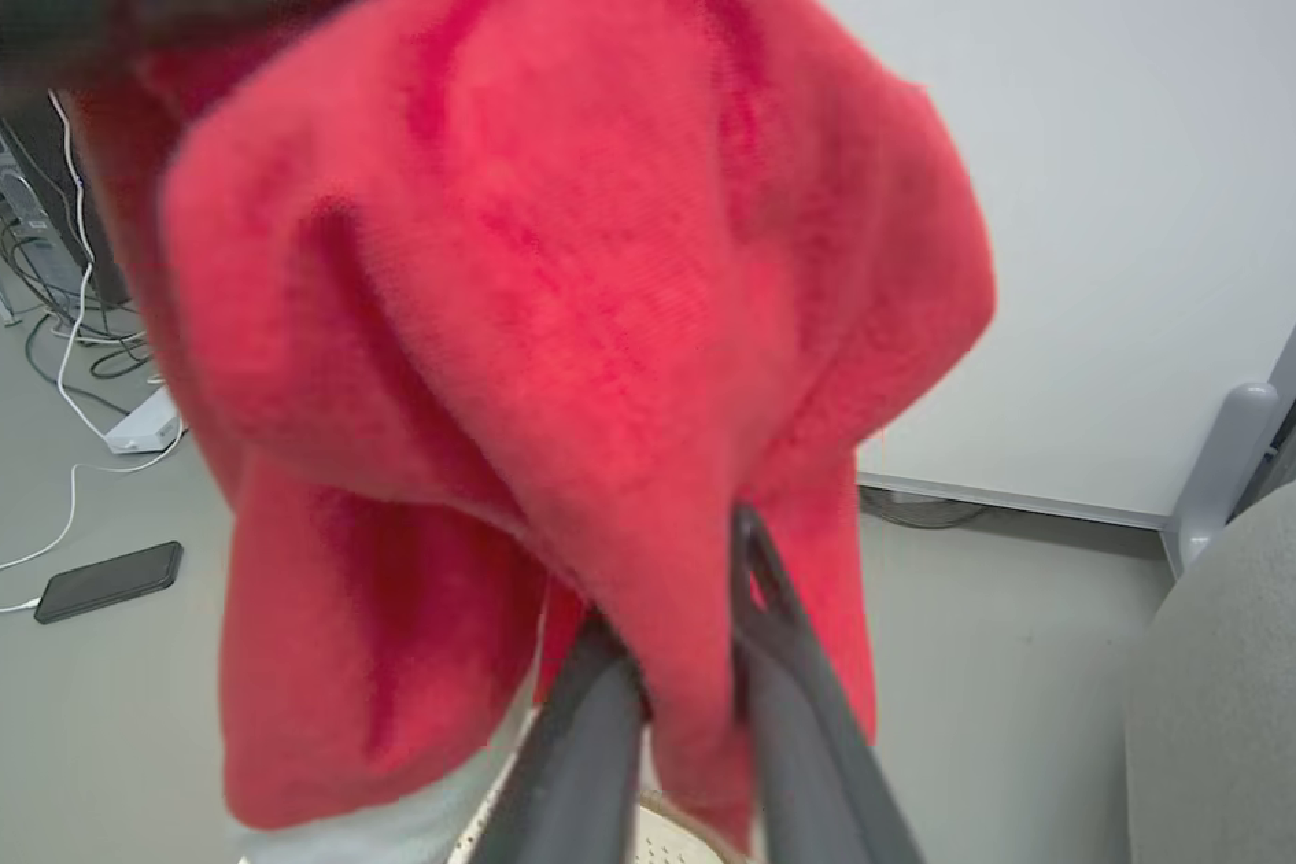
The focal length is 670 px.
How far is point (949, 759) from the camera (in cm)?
57.4
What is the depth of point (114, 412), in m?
1.13
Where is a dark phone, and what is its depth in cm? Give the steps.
Pixel: (110, 580)
Edges: (36, 604), (182, 560)
Size in the image = sqrt((182 - 36)^2 + (604 - 560)^2) = 152 px
Actual size ≈ 17.4 cm
Distance = focal length * actual size / size in the image = 670 * 17.4 / 152 = 76.7 cm
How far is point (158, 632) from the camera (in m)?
0.74
